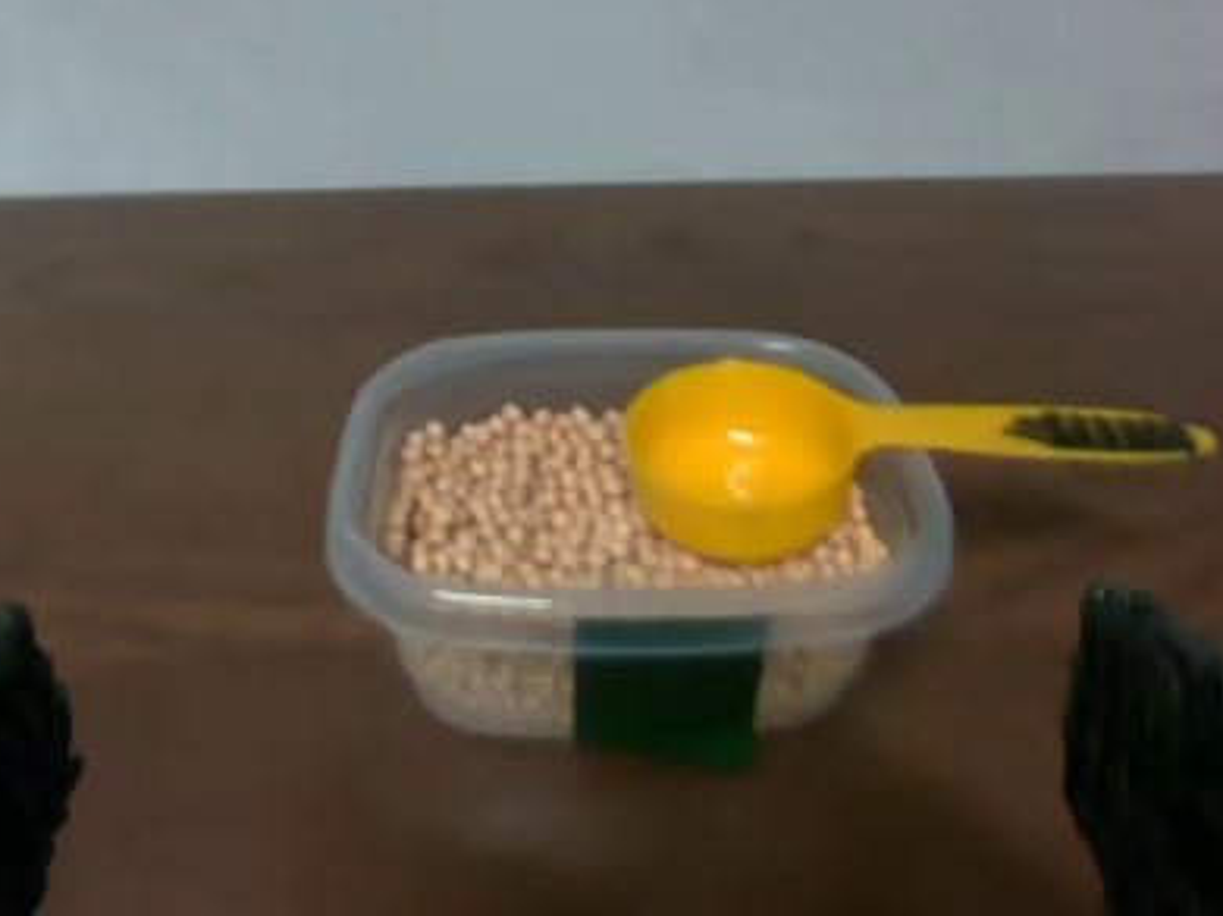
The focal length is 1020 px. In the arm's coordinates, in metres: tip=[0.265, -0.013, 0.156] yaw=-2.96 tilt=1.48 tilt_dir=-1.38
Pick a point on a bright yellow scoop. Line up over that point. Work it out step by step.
Bright yellow scoop: pixel (751, 440)
Where the gripper would land: below the picture
Gap right in the picture ≈ 0.057 m
Gap up in the picture ≈ 0.180 m
Picture right, in the arm's axes = (cos(yaw), sin(yaw)) = (cos(-2.96), sin(-2.96)) = (-0.984, -0.181)
Picture up, in the arm's axes = (-sin(yaw), cos(yaw)) = (0.181, -0.984)
Move = gap right · picture right + gap up · picture up = 0.057 · (-0.984, -0.181) + 0.180 · (0.181, -0.984) = (-0.024, -0.187) m
New position = tip + move = (0.265, -0.013) + (-0.024, -0.187) = (0.241, -0.200) m
Length of the move = √((-0.024)² + (-0.187)²) = 0.189 m
Lined up before moving (within 0.02 m)? 0.189 ≥ 0.02, so no
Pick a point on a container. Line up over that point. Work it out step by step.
Container: pixel (500, 644)
Where the gripper would land: below the picture
Gap right in the picture ≈ -0.013 m
Gap up in the picture ≈ 0.103 m
Picture right, in the arm's axes = (cos(yaw), sin(yaw)) = (cos(-2.96), sin(-2.96)) = (-0.984, -0.181)
Picture up, in the arm's axes = (-sin(yaw), cos(yaw)) = (0.181, -0.984)
Move = gap right · picture right + gap up · picture up = -0.013 · (-0.984, -0.181) + 0.103 · (0.181, -0.984) = (0.031, -0.099) m
New position = tip + move = (0.265, -0.013) + (0.031, -0.099) = (0.296, -0.112) m
Length of the move = √(0.031² + (-0.099)²) = 0.104 m
Lined up before moving (within 0.02 m)? 0.104 ≥ 0.02, so no
